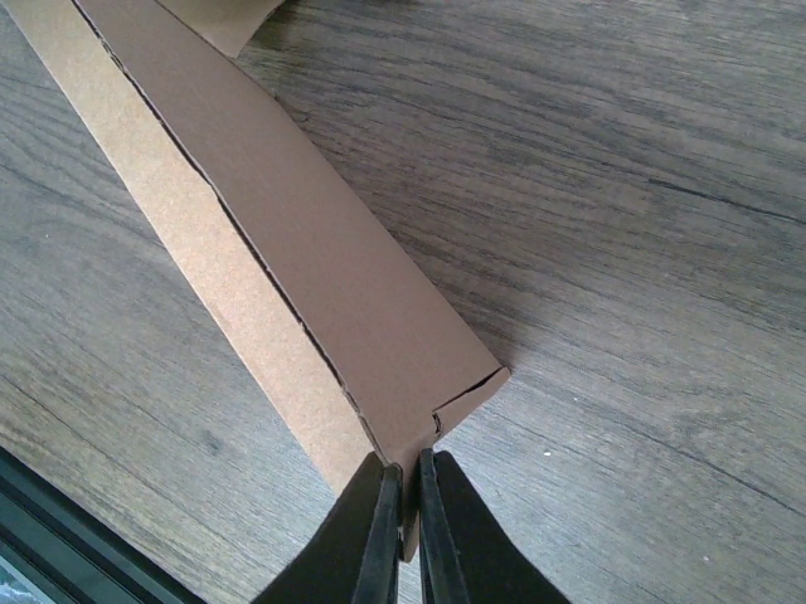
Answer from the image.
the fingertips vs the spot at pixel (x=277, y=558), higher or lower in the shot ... higher
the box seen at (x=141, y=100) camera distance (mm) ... 132
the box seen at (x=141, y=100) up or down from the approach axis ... up
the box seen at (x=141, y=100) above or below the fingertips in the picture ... above
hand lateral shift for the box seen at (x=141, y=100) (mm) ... 73 to the left
